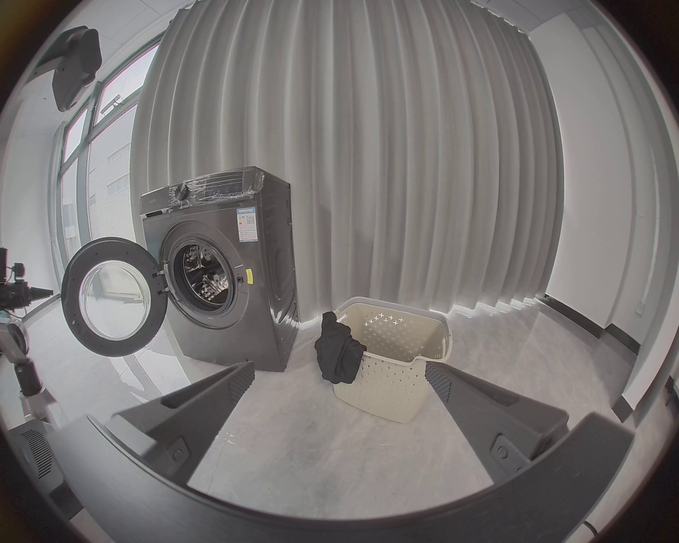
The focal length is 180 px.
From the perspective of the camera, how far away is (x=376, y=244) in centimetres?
99.2

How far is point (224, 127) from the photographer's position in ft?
2.51

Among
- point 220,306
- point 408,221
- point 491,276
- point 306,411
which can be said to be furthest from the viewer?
point 491,276

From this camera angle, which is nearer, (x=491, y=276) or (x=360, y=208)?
(x=360, y=208)

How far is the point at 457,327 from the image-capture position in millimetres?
1044

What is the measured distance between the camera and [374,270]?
104.4 centimetres

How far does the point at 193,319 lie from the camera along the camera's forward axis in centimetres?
66.7

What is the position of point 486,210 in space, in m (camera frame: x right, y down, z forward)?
(0.938, -0.389, 0.949)

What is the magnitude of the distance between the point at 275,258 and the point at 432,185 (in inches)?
36.02

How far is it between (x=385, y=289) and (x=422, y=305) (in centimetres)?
29.6

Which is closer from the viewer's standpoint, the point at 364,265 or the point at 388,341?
the point at 388,341

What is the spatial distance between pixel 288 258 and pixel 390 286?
2.033ft

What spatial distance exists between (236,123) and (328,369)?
4.306ft

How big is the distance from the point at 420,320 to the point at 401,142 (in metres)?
0.90

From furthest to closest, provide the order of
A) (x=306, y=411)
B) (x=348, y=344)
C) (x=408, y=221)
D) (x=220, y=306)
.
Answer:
(x=408, y=221) → (x=220, y=306) → (x=306, y=411) → (x=348, y=344)

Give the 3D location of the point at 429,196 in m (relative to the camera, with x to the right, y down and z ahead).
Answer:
(0.503, -0.422, 0.933)

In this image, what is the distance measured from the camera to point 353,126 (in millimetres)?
834

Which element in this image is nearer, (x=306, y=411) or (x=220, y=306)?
(x=306, y=411)

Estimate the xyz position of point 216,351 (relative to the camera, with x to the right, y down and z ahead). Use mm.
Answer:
(-572, 373, 712)

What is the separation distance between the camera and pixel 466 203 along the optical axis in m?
0.92

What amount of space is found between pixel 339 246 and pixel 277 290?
44.4 centimetres

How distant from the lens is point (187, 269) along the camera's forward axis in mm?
811

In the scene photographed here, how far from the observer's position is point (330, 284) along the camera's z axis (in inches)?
42.19
